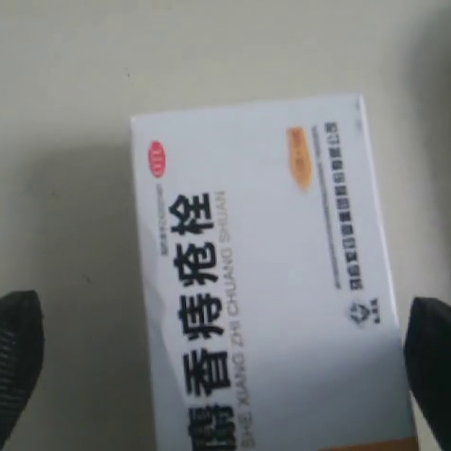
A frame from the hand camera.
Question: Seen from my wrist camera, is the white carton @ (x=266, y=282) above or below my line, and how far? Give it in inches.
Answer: Up 0.9 inches.

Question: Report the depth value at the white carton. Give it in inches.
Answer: About 3.8 inches.

